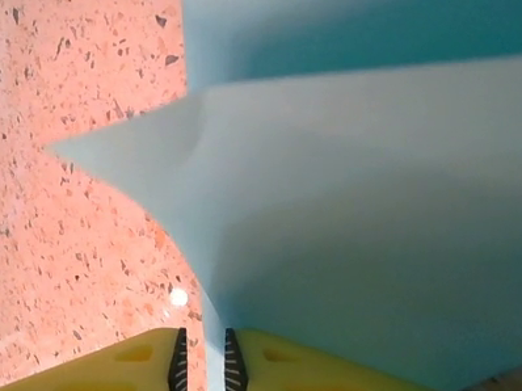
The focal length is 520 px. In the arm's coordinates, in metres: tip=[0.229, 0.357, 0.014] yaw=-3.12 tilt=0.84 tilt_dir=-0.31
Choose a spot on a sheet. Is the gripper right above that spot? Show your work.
Sheet: at (394, 238)
Spot straight below the gripper: (235, 337)
Gap right in the picture ≈ 0.034 m
Gap up in the picture ≈ 0.030 m
Picture right, in the arm's axes = (cos(yaw), sin(yaw)) = (cos(-3.12), sin(-3.12)) = (-1.000, -0.022)
Picture up, in the arm's axes = (-sin(yaw), cos(yaw)) = (0.022, -1.000)
Move = gap right * picture right + gap up * picture up = 0.034 * (-1.000, -0.022) + 0.030 * (0.022, -1.000) = (-0.033, -0.031) m
Goal = tip + move = (0.229, 0.357) + (-0.033, -0.031) = (0.196, 0.326) m
Length of the move = sqrt((-0.033)^2 + (-0.031)^2) = 0.045 m
Lined up (within 0.02 m)? 0.045 >= 0.02, so no
